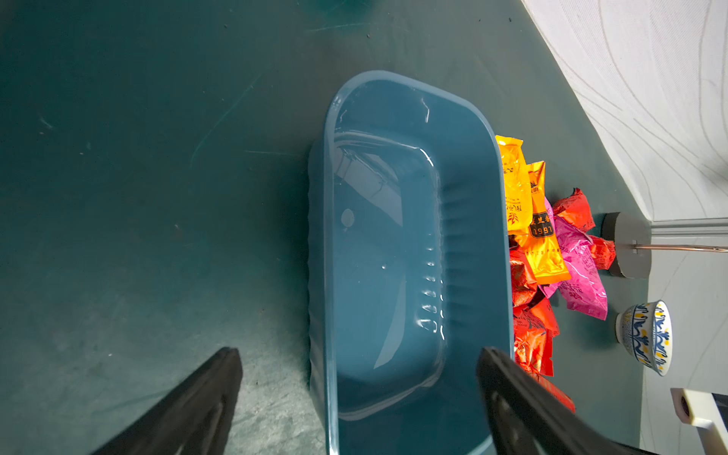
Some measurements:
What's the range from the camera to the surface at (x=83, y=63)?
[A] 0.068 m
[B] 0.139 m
B

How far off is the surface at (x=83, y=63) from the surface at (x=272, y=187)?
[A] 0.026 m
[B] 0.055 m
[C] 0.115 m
C

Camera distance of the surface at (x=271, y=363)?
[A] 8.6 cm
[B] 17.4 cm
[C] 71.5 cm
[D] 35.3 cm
B

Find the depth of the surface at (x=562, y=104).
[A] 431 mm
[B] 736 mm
A

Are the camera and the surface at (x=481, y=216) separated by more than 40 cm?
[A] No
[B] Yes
A

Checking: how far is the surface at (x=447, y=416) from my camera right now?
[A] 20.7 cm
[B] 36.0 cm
A

